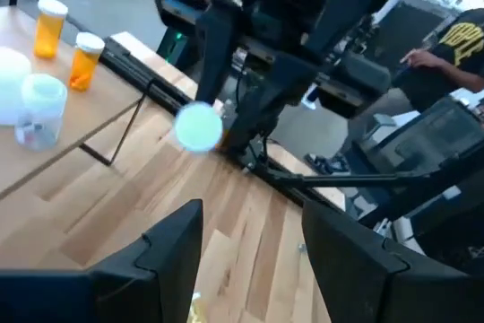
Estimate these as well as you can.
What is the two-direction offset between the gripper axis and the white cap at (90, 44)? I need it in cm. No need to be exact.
16 cm left / 7 cm up.

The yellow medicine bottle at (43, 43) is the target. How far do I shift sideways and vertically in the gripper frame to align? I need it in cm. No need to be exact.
23 cm left / 7 cm up.

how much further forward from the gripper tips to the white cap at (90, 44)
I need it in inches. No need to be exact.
About 9 in.

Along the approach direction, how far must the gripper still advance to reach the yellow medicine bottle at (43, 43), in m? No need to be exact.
About 0.26 m.

